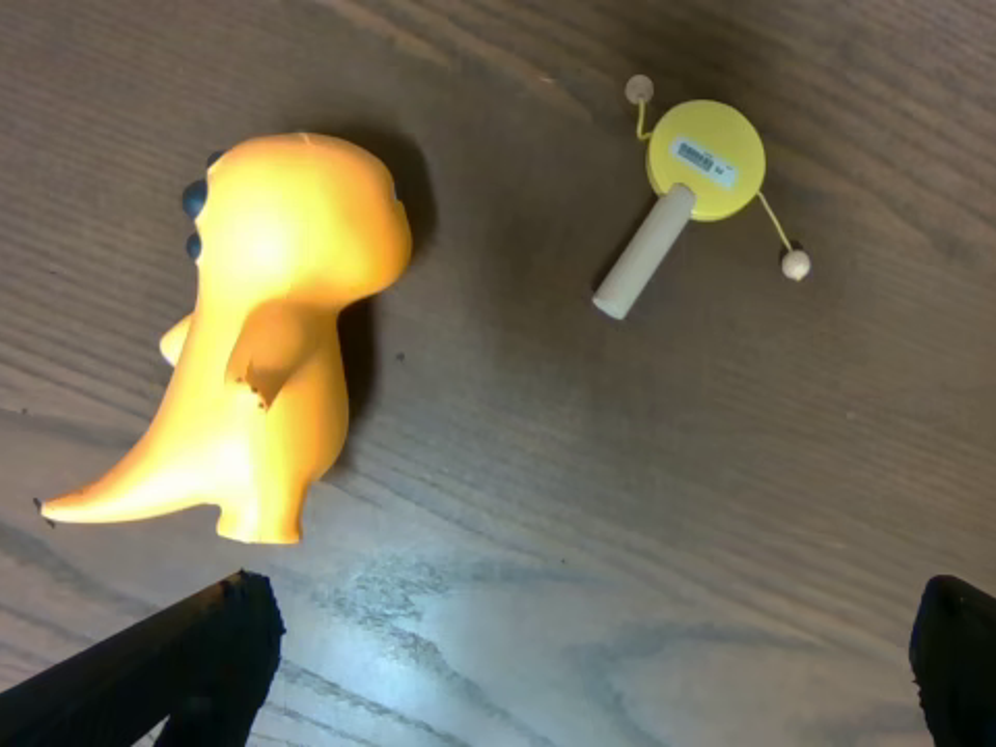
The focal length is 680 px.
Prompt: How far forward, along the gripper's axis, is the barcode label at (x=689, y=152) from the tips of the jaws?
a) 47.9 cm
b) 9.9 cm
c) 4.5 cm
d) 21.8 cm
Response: d

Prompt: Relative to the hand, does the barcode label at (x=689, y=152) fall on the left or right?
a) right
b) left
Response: a

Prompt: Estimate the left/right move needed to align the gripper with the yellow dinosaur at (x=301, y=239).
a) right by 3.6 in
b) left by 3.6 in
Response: b

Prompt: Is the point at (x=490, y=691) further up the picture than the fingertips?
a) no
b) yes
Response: a

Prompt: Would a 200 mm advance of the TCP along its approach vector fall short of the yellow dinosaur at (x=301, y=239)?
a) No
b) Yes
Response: a

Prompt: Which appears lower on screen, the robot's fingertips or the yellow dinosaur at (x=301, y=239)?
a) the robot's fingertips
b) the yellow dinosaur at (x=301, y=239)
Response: a

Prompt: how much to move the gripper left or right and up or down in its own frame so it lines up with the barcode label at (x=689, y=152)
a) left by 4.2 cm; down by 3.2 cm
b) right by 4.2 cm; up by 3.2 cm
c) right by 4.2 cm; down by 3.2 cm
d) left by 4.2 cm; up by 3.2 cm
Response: b

